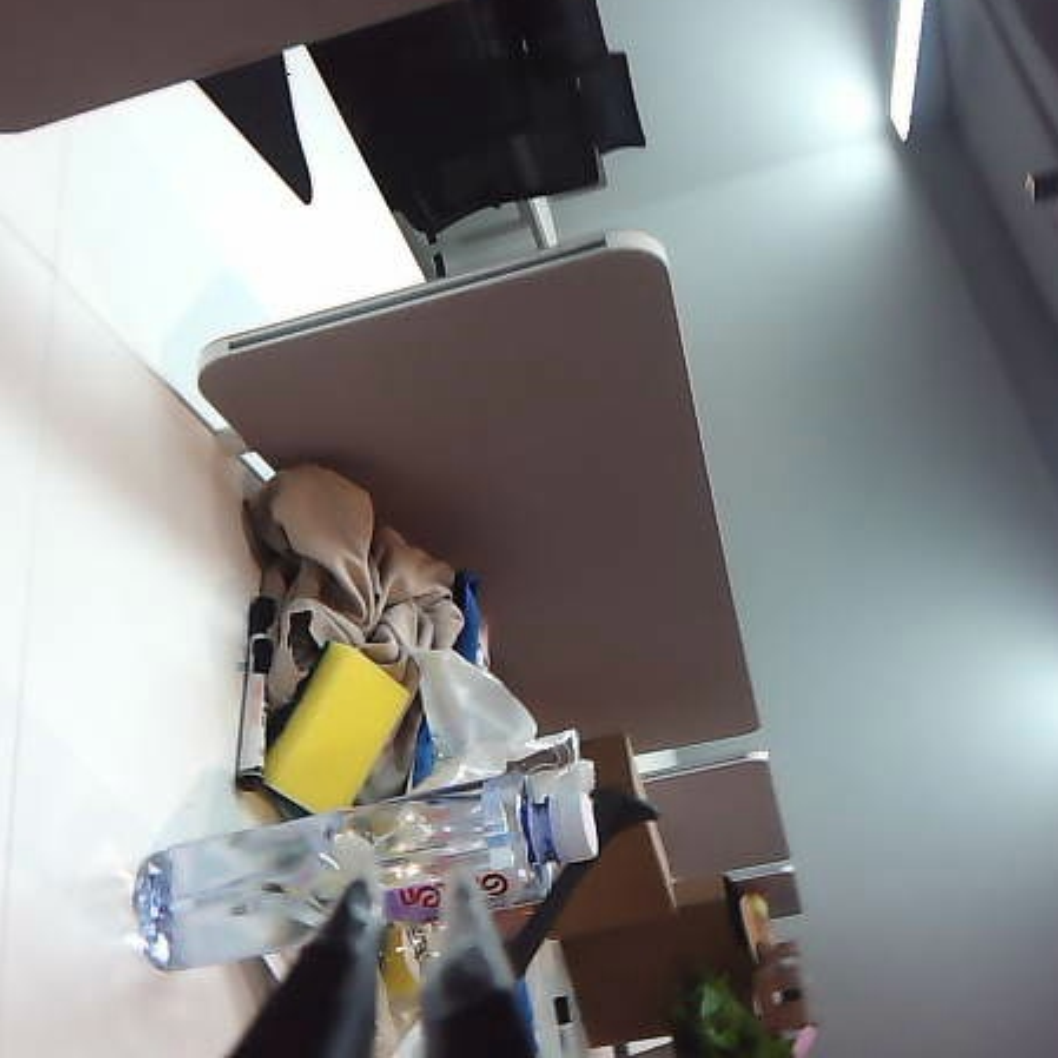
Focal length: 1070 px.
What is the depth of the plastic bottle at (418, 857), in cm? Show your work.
True span ≈ 23.6 cm
Edges: (138, 911), (591, 824)
Apparent span = √((591 - 138)² + (911 - 824)²) = 461 px
Distance from the camera = focal length · true span / apparent span = 1070 · 23.6 / 461 = 54.8 cm
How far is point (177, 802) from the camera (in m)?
0.605
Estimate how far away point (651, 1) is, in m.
5.566
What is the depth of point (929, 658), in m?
4.685
